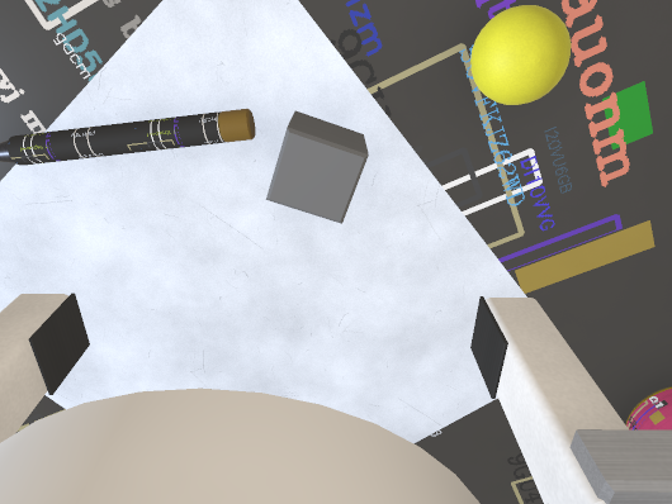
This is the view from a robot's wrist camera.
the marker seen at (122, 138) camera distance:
215 mm.
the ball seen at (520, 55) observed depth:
176 mm.
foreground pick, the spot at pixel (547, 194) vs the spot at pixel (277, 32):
The spot at pixel (277, 32).
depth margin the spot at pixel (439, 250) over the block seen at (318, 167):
66 mm.
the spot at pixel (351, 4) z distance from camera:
202 mm.
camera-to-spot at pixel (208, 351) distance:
292 mm.
